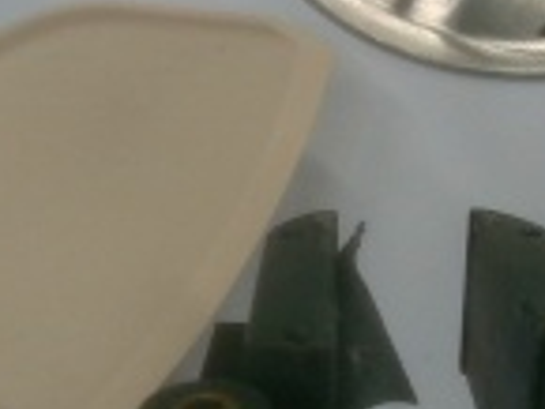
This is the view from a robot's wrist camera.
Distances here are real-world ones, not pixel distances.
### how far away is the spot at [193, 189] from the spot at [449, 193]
6.1 centimeters

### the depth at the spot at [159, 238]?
17.6 centimeters

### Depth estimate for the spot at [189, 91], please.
18.9 centimeters

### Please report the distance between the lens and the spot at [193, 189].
17.9 centimeters

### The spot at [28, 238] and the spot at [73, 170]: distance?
1.8 centimeters

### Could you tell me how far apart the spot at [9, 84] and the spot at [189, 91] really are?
4.4 centimeters

